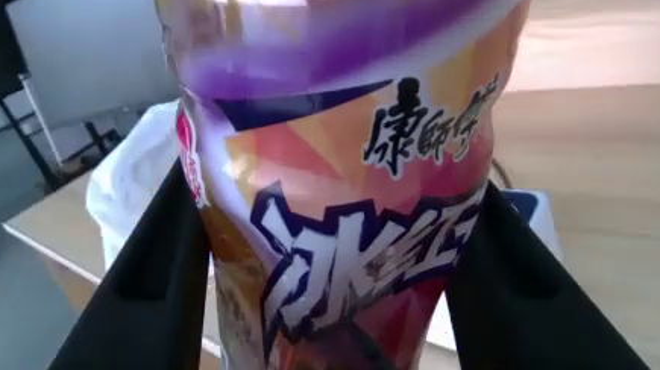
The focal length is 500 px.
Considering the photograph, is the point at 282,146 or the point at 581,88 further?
the point at 581,88

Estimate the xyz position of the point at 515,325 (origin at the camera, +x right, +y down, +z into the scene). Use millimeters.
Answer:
(28, 21, 79)

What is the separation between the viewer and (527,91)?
2.157 feet

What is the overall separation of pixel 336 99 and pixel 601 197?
0.442 metres

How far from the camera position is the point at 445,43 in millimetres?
66

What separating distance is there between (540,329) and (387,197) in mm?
30

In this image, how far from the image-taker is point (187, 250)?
8.7cm

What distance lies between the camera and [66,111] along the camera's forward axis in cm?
106.2

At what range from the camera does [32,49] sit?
101.5cm

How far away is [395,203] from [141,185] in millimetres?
633

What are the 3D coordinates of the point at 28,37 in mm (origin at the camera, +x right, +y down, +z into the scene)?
(-653, -320, 1004)

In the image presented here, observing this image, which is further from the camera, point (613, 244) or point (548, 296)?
point (613, 244)

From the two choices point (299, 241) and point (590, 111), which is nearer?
point (299, 241)

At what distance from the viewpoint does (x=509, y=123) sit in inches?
23.90

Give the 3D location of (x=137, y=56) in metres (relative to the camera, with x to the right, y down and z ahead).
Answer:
(-0.373, -0.247, 0.920)

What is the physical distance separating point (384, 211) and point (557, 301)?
0.031 m

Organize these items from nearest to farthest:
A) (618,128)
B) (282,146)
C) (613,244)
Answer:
(282,146)
(613,244)
(618,128)

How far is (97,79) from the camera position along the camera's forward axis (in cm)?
98.5

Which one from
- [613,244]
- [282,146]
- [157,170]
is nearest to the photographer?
[282,146]

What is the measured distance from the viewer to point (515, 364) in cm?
7.7

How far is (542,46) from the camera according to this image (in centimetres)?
61.7

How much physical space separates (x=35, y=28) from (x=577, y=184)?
3.454 ft

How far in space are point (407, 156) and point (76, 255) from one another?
77.5 centimetres
